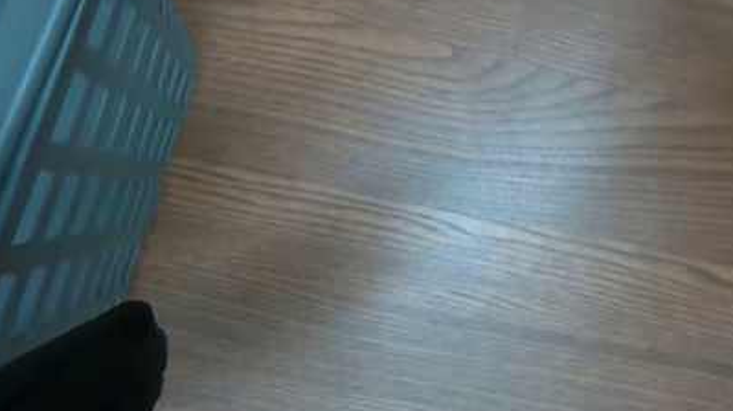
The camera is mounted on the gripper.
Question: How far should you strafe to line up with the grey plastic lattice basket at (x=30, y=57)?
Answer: Left: 11.4 centimeters.

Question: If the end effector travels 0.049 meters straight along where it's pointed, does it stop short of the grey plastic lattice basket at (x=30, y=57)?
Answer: Yep.

